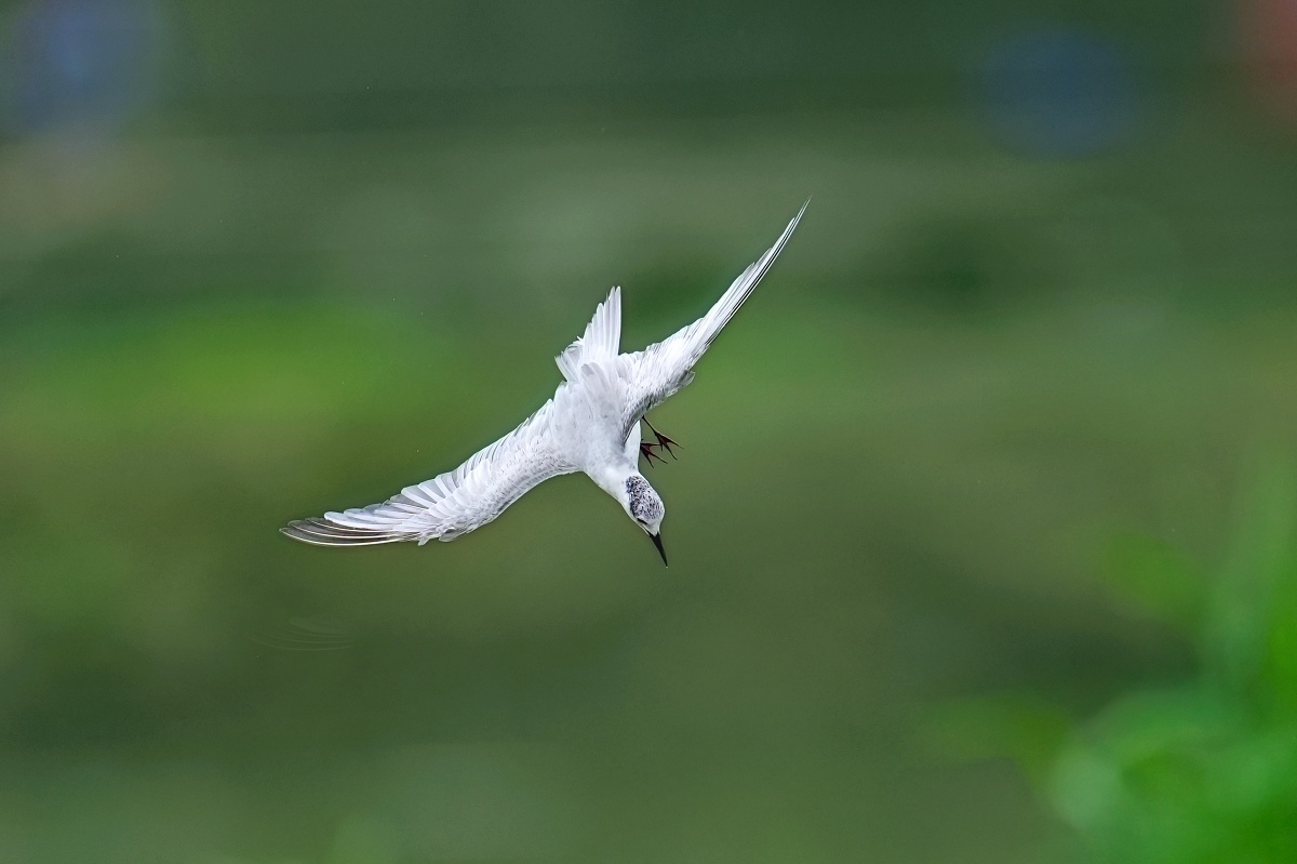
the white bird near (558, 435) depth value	2.1 m.
